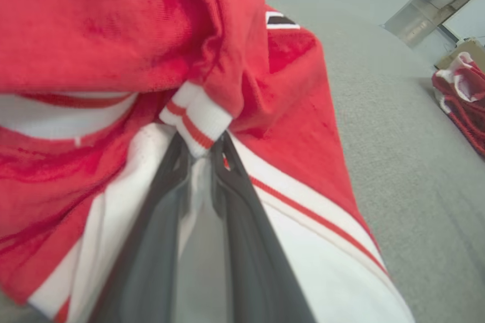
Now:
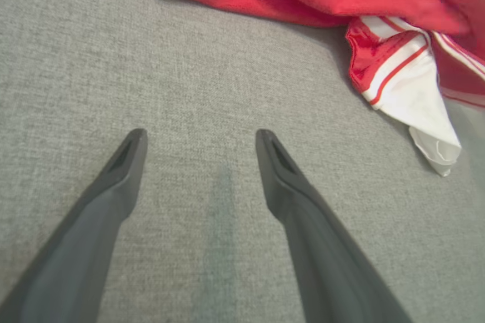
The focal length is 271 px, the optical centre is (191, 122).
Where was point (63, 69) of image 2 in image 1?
out of view
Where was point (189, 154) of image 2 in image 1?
out of view
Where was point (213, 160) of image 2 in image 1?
out of view
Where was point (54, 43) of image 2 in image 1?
out of view
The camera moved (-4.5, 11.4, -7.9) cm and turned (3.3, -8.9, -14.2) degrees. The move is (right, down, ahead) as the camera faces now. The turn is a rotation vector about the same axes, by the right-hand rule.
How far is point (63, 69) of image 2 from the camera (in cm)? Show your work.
Match in image 1: out of view, so can't triangulate
Depth by eye ≈ 10.6 cm
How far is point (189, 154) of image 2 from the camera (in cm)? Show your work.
Match in image 1: out of view, so can't triangulate
Depth by eye ≈ 11.3 cm
